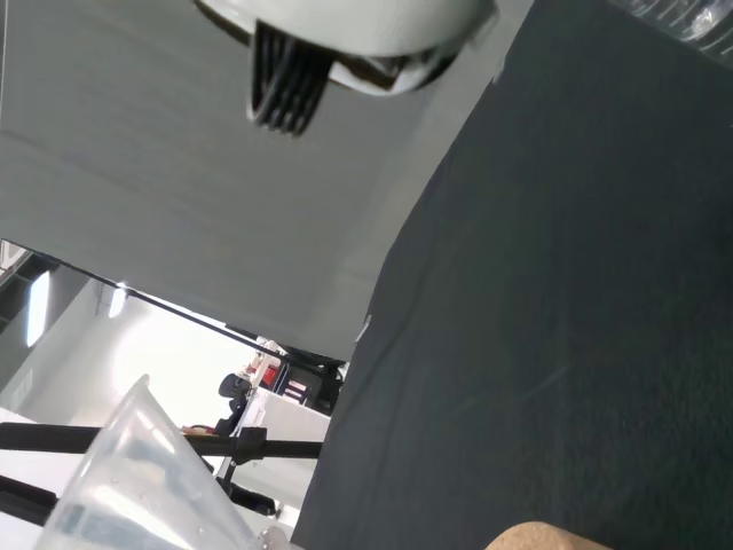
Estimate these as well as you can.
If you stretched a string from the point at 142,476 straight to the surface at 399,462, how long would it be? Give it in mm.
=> About 318mm
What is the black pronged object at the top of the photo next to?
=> It is next to a white rounded object.
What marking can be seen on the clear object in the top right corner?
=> Curved ridges or lines
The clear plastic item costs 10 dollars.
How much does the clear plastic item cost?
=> 10 dollars
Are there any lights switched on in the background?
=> Yes, there are.
